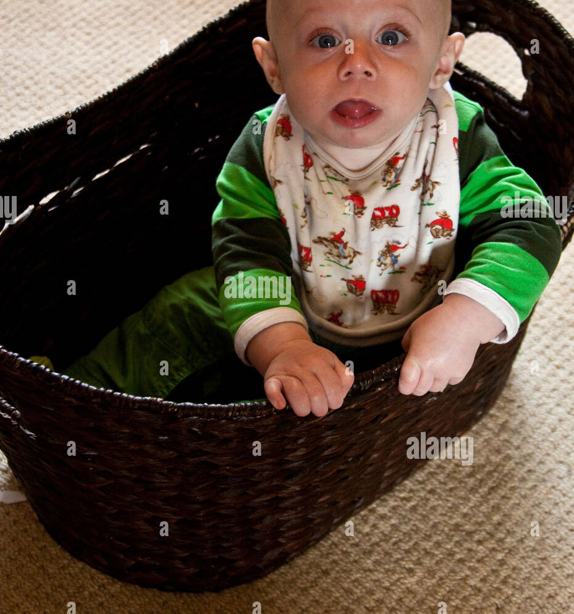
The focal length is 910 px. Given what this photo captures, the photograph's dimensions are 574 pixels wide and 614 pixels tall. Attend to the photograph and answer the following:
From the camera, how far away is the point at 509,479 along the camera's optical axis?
3.14ft

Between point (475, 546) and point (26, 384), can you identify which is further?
point (475, 546)

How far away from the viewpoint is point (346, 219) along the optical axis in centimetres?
85

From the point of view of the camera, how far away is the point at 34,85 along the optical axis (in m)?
1.31

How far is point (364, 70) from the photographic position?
74 cm

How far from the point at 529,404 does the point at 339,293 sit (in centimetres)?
28

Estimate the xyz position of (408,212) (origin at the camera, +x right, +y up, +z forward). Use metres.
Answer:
(0.11, 0.09, 0.84)

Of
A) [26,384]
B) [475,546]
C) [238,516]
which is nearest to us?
[26,384]

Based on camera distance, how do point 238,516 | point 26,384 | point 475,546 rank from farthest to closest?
point 475,546 → point 238,516 → point 26,384

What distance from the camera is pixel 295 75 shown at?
0.77 m

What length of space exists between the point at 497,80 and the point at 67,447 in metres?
0.90

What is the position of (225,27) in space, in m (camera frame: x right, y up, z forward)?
(-0.07, 0.30, 0.98)

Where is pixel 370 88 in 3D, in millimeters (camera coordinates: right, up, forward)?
(68, 178, 745)

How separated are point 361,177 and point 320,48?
14 centimetres

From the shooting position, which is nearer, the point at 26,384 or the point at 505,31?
the point at 26,384

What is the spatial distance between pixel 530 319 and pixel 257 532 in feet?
1.36

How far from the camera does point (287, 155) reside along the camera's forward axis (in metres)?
0.86

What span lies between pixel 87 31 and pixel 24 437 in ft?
2.80

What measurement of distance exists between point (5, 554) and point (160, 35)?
83cm

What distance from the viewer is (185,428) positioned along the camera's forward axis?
636 millimetres

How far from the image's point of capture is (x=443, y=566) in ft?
2.94

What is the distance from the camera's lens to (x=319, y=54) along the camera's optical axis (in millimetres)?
752

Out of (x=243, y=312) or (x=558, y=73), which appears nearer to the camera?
(x=243, y=312)
